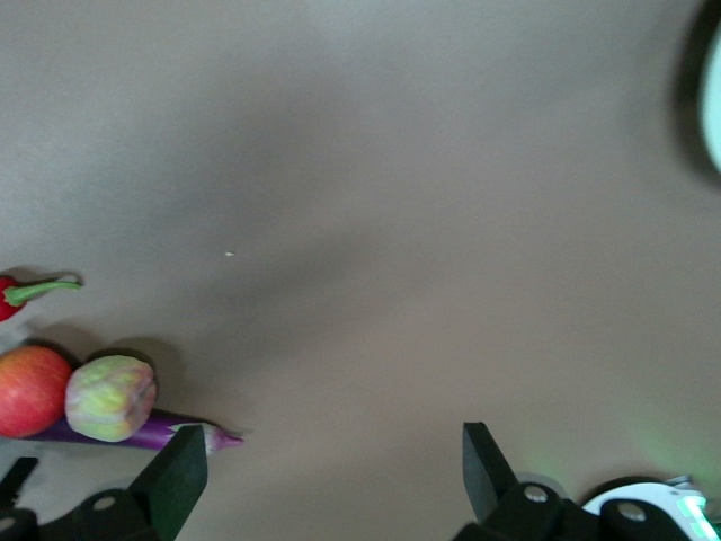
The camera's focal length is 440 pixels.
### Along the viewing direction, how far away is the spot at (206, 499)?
Around 54 centimeters.

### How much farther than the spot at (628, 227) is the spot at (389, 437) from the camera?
12 centimeters.

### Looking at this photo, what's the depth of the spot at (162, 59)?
Approximately 30 centimeters.

